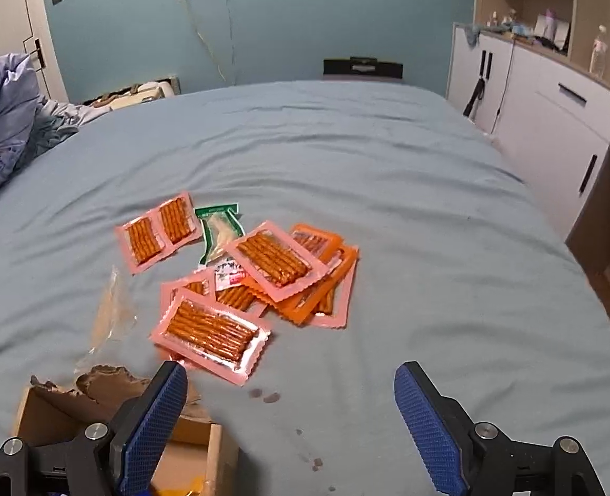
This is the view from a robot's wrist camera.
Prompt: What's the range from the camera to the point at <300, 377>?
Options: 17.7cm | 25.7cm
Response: 25.7cm

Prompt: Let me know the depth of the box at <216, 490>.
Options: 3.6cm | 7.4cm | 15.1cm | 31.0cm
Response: 15.1cm

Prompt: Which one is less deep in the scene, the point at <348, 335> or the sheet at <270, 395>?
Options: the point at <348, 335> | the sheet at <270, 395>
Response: the sheet at <270, 395>

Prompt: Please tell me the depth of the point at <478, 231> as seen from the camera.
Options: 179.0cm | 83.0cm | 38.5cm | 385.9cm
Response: 38.5cm

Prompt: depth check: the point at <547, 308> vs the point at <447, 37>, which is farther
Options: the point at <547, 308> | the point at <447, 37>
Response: the point at <447, 37>

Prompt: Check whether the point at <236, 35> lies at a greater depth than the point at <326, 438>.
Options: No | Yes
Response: Yes

